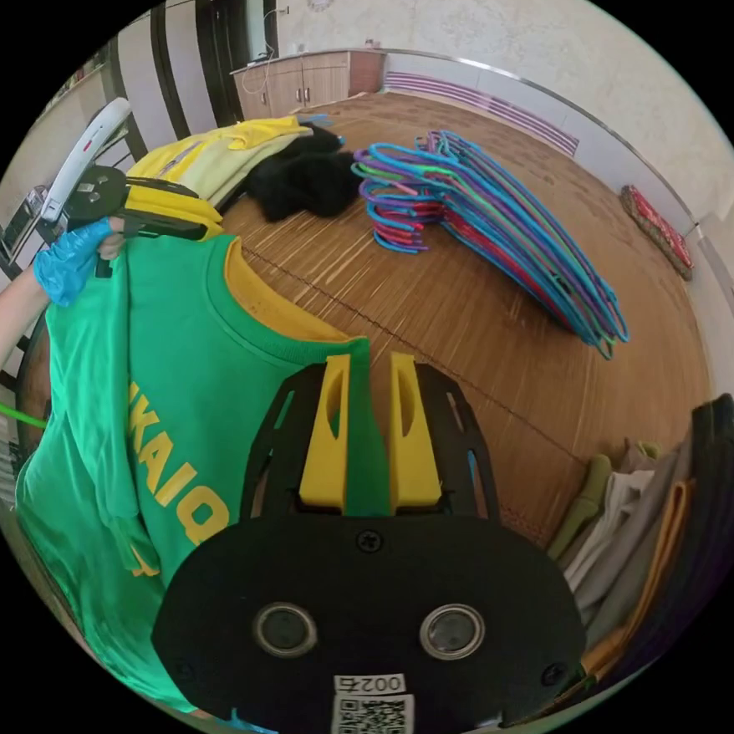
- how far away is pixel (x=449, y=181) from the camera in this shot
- 22.3 cm.
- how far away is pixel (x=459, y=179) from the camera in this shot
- 21.4 cm.
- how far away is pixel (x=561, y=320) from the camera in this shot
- 25.5 cm.
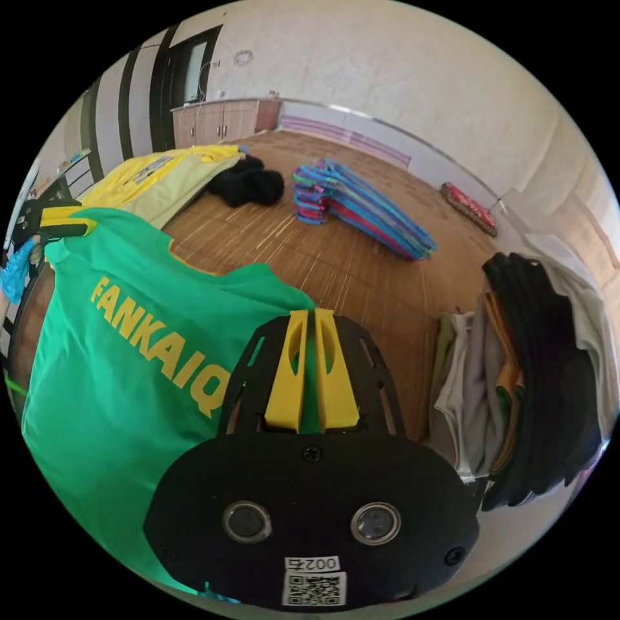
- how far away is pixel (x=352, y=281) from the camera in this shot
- 35.4 cm.
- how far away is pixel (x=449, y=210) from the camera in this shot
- 103.1 cm.
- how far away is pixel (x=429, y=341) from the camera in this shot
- 33.3 cm.
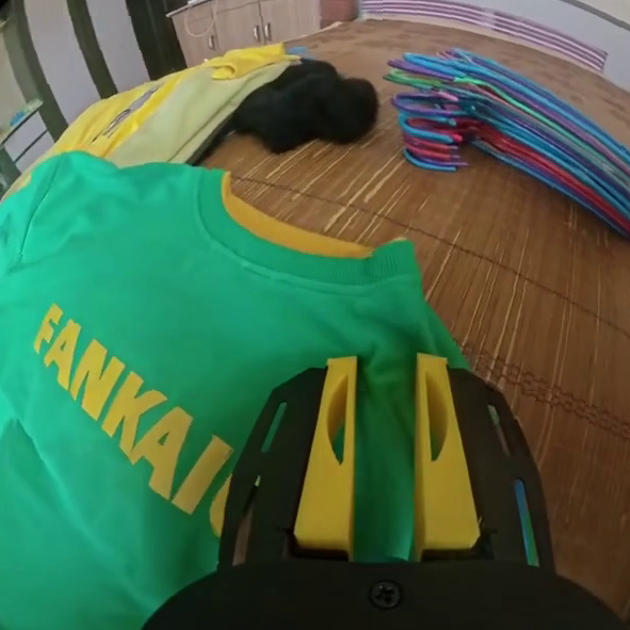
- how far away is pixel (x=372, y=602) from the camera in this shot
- 3.5 cm.
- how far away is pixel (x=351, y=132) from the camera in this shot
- 36.5 cm.
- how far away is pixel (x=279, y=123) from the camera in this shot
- 37.1 cm.
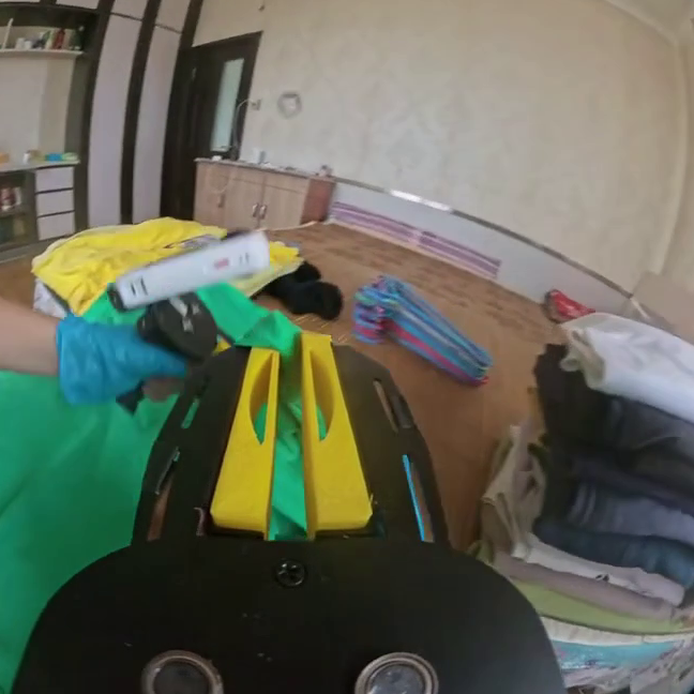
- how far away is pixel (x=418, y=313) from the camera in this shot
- 74.4 cm.
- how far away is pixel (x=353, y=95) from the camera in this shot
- 202.1 cm.
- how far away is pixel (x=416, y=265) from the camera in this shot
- 183.0 cm.
